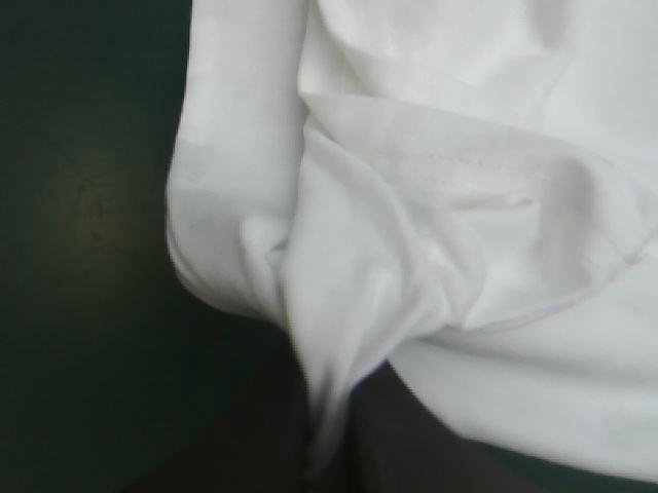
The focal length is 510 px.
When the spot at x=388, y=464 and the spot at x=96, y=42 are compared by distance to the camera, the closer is the spot at x=388, y=464.
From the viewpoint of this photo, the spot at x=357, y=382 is 8.7 centimetres away.
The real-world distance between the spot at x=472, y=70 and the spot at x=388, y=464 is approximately 12.5 centimetres.
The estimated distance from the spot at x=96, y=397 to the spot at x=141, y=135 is 10.0 centimetres.
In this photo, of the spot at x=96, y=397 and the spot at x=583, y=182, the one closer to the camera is the spot at x=583, y=182.
